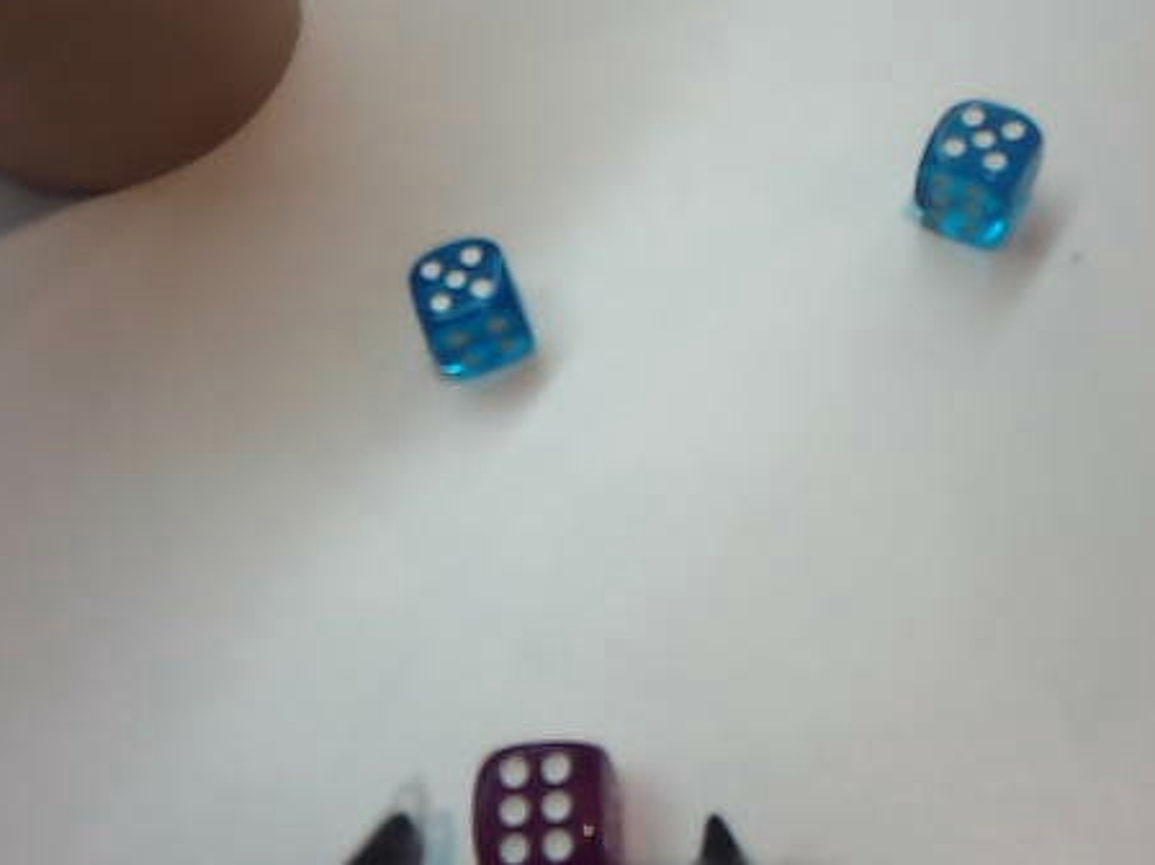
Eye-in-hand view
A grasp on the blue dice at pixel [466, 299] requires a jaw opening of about 1.2 centimeters.
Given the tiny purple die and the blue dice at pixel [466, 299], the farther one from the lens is the blue dice.
